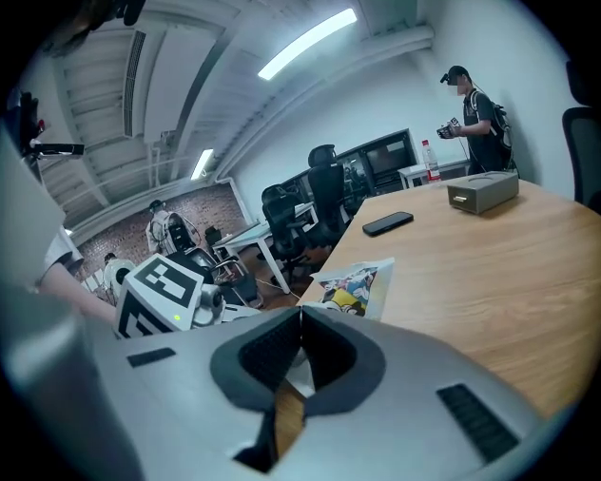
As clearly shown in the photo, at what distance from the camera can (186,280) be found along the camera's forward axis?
0.419ft

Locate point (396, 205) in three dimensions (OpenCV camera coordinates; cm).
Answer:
(40.1, -14.5, 52.9)

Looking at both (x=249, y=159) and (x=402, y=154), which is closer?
(x=402, y=154)

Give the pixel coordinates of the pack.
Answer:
[355,281]

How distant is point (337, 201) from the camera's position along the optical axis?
1.175 metres

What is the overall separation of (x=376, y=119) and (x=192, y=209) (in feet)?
15.948

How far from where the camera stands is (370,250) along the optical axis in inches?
12.83

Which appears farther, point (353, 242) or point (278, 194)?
point (278, 194)

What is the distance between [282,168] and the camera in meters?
3.219

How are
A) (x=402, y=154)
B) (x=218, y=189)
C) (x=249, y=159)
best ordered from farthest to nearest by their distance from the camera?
(x=218, y=189) → (x=249, y=159) → (x=402, y=154)

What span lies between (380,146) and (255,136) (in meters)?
2.550

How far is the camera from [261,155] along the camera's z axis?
10.890ft

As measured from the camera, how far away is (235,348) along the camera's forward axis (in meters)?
0.053

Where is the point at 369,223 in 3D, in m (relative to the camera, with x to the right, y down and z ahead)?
(0.226, -0.054, 0.442)

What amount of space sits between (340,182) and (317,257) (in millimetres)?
1138

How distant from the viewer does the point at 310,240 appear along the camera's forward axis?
1.322 meters

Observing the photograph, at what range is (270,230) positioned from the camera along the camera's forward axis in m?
1.486

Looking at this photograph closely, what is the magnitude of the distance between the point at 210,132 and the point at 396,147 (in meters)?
3.757
